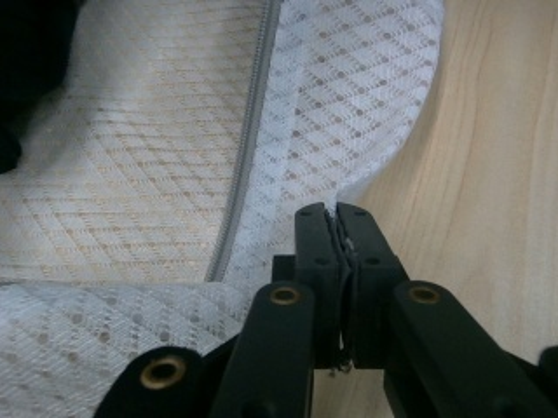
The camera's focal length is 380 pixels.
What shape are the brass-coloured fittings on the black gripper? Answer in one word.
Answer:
Round
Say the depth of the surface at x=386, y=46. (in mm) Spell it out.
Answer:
one hundred nineteen millimetres
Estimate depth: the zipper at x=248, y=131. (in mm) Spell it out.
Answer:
one hundred twenty millimetres
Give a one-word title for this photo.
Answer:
Gripping
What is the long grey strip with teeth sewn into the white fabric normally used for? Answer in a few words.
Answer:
Opening and closing the fabric
